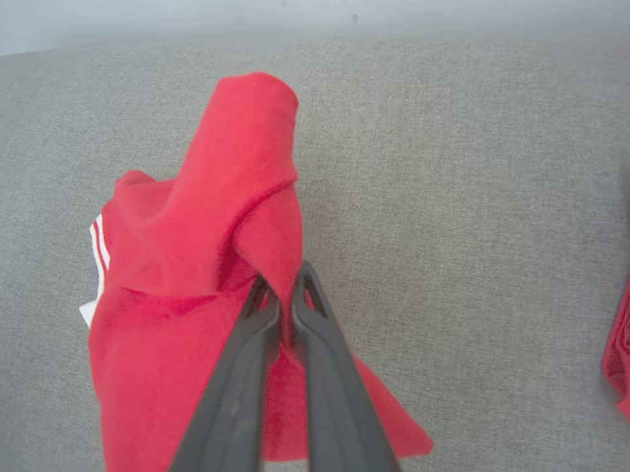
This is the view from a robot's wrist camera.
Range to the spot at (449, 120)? 22.6cm from the camera.
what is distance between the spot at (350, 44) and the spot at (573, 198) approx 20.1cm
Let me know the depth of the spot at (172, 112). It's roughly 27.1cm from the lens.
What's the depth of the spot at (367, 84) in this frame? The camera is 24.9cm from the spot at (367, 84).
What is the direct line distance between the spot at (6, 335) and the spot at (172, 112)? Close to 22.7cm.
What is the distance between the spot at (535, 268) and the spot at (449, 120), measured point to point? My estimate is 11.0cm.
